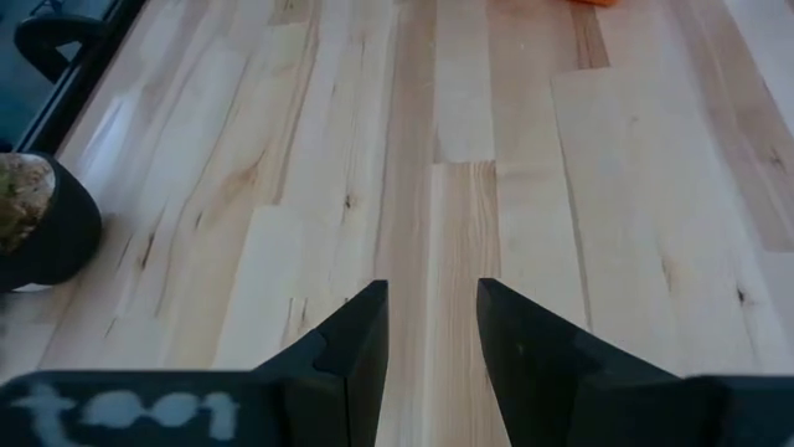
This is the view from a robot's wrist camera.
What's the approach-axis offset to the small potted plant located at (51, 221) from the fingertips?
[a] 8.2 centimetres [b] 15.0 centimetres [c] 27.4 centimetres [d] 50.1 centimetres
[b] 15.0 centimetres
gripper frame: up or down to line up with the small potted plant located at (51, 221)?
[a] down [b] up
[a] down
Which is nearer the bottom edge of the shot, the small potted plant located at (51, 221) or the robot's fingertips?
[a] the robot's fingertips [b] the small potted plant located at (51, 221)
[a] the robot's fingertips
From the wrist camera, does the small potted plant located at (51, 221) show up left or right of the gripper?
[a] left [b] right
[a] left
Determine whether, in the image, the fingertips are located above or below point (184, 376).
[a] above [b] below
[a] above
